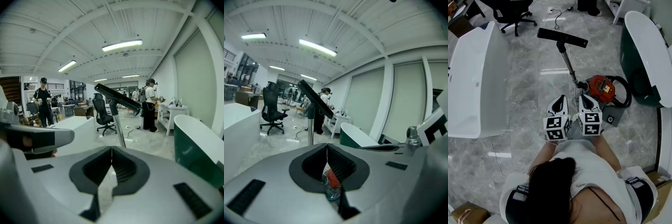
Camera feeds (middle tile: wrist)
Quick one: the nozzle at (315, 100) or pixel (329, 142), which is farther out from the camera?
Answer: Pixel (329, 142)
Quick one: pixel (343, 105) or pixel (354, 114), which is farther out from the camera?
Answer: Pixel (343, 105)
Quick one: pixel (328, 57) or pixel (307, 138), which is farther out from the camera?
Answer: Pixel (328, 57)
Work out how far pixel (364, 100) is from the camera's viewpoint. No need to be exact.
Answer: Roughly 2.2 m
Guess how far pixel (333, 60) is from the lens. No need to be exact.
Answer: Roughly 2.4 m
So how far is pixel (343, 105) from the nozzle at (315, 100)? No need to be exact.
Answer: Roughly 2.7 m
